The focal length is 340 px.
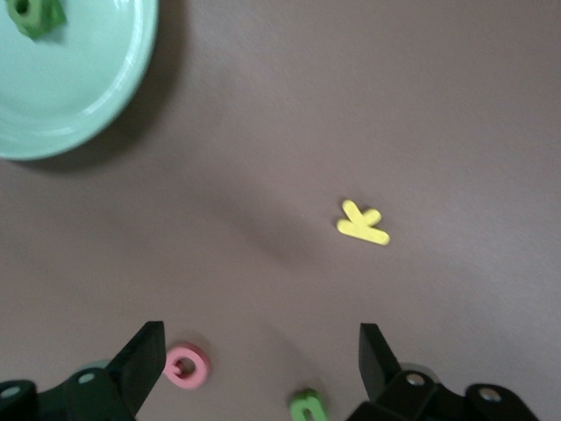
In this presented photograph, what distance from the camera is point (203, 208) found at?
0.789 feet

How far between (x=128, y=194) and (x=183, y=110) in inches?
2.86

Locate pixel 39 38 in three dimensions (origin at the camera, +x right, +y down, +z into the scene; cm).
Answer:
(-16.8, -12.2, 23.3)

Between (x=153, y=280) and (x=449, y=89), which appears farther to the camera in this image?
(x=153, y=280)

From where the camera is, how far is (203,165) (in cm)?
23.6

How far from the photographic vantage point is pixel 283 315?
24.4cm

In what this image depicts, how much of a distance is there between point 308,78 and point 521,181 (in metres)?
0.15

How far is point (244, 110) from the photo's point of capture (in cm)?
22.8

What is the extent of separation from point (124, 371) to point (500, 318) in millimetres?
230

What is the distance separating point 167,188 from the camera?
242 millimetres

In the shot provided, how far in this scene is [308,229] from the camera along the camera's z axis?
0.23 meters

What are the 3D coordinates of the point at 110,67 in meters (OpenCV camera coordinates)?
(-0.117, -0.099, 0.228)

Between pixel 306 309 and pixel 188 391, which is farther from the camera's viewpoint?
pixel 188 391

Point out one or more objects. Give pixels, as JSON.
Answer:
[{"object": "pink ring letter", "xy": [185, 365]}]

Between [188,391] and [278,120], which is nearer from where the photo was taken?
[278,120]

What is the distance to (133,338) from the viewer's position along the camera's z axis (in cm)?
13.1

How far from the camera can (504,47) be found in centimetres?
20.5

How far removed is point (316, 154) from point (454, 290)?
130 millimetres
